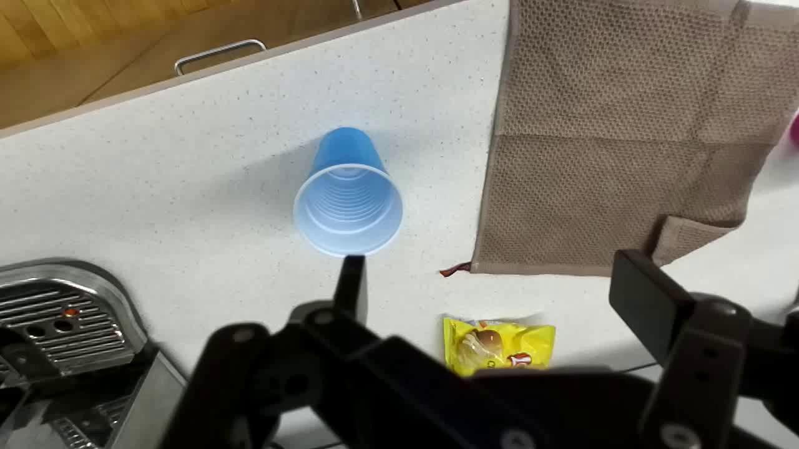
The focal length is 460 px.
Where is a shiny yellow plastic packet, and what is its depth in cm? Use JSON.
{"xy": [484, 343], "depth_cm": 61.6}
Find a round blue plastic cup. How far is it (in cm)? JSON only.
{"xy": [348, 201], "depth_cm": 43.3}
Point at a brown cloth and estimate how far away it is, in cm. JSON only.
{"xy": [647, 103], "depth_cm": 47.6}
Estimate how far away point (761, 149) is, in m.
0.529
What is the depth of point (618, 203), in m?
0.548
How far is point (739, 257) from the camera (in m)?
0.629
